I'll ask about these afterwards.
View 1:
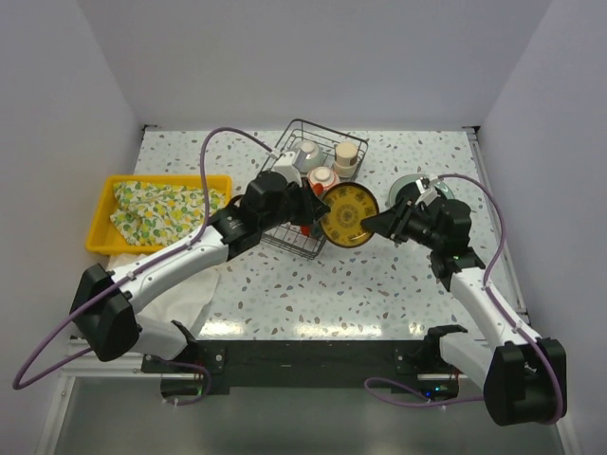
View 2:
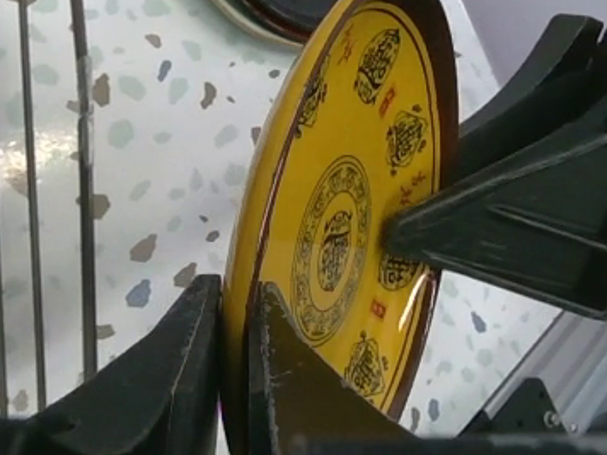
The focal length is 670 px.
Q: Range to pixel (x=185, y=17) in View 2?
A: 42.5 cm.
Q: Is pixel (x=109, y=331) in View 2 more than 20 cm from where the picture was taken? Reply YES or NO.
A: YES.
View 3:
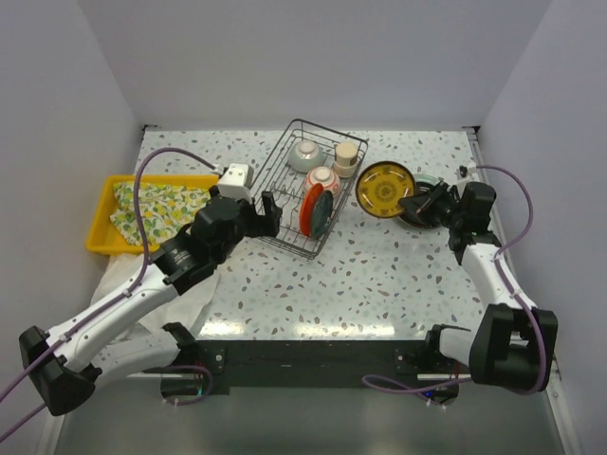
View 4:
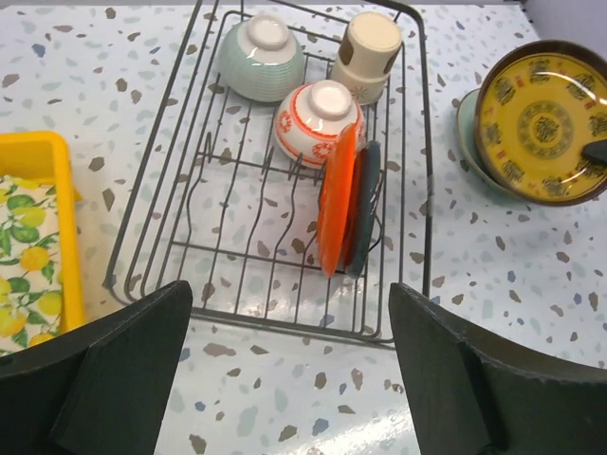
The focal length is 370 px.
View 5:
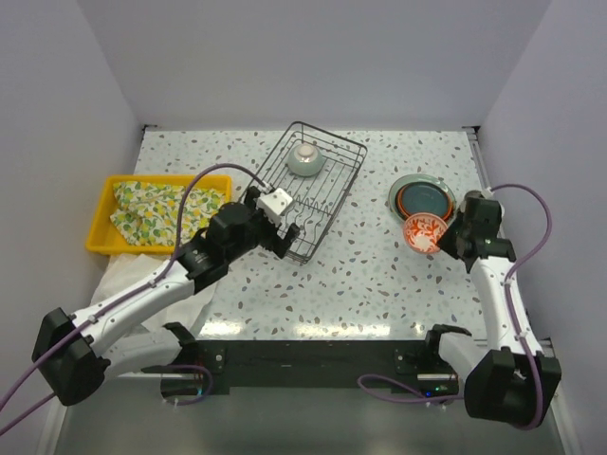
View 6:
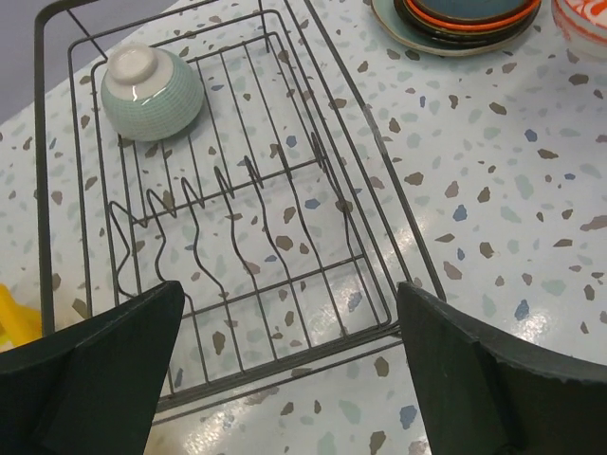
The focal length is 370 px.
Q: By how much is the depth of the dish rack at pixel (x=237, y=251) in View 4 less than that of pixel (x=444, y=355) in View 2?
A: 12.3 cm.
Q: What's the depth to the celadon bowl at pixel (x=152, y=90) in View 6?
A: 36.9 cm.
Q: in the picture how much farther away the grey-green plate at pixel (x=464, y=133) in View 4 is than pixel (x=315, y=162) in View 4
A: 9.0 cm.
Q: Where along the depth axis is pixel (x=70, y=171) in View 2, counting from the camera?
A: 36.2 cm.
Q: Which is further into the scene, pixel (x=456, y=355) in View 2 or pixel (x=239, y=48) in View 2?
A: Pixel (x=456, y=355) in View 2.
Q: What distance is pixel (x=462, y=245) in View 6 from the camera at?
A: 34.7 cm.
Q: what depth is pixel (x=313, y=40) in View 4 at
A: 54.6 cm.
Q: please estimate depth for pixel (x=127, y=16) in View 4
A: 48.6 cm.
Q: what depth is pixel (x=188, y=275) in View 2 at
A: 39.8 cm.
